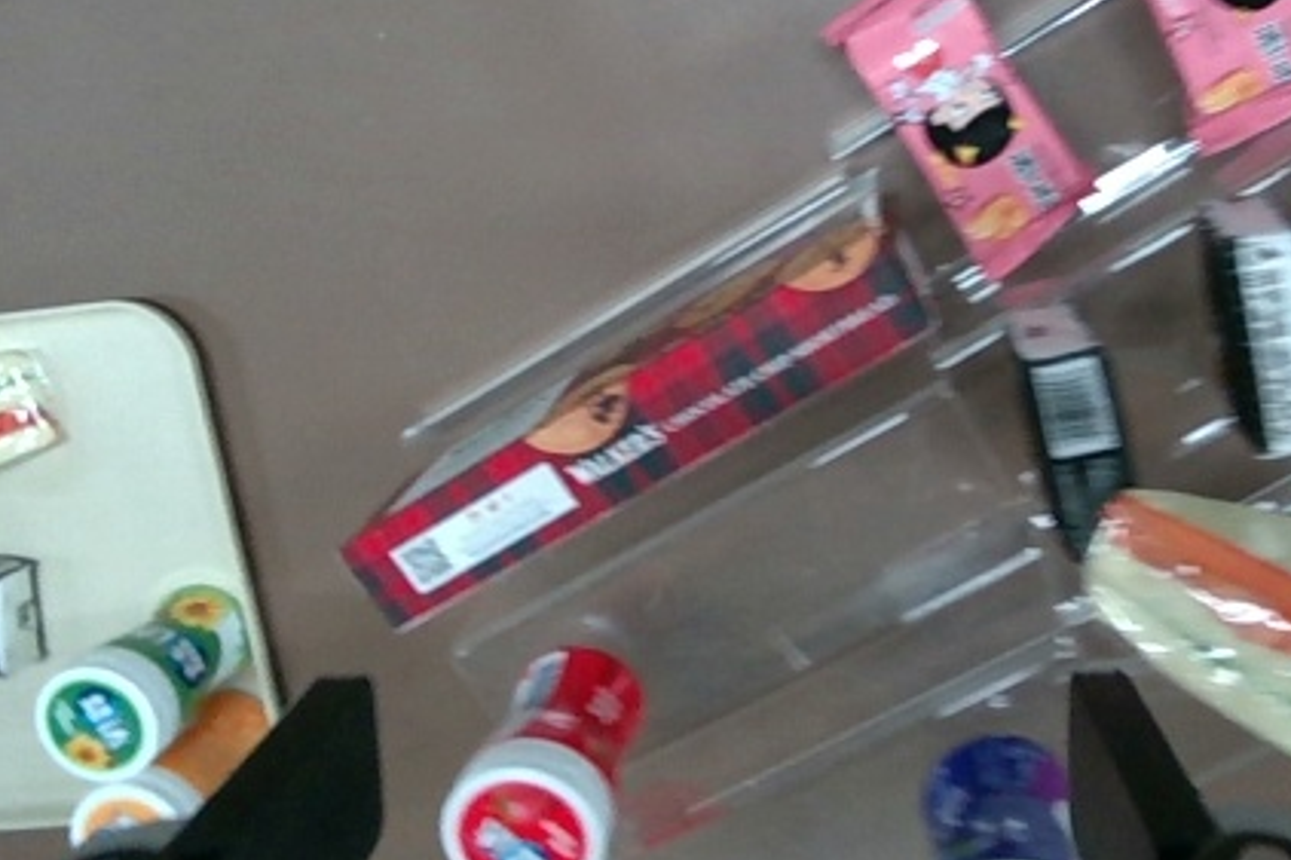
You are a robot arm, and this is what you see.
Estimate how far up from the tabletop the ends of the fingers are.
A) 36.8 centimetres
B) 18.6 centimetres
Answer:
A
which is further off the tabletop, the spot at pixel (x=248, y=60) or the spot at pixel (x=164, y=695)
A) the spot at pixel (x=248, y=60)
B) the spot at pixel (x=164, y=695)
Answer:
B
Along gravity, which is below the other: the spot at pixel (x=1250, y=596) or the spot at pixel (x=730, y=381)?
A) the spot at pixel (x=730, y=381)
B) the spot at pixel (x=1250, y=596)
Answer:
A
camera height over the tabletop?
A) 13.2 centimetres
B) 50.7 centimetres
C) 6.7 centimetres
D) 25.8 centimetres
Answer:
B
